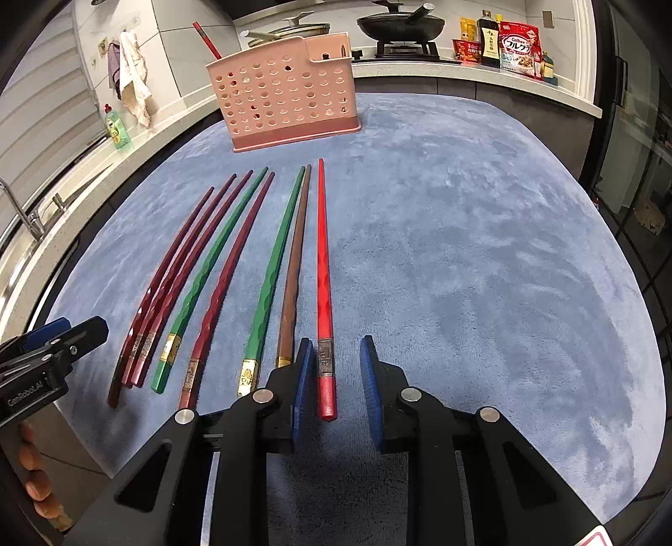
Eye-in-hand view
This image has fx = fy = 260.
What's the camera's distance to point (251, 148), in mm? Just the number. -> 315
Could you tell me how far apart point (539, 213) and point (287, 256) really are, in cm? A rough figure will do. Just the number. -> 21
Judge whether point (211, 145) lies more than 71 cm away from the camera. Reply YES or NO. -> NO
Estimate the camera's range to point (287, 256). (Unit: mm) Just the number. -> 174
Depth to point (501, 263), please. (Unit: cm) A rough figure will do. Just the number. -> 14
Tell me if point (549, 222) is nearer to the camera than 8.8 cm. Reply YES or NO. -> NO
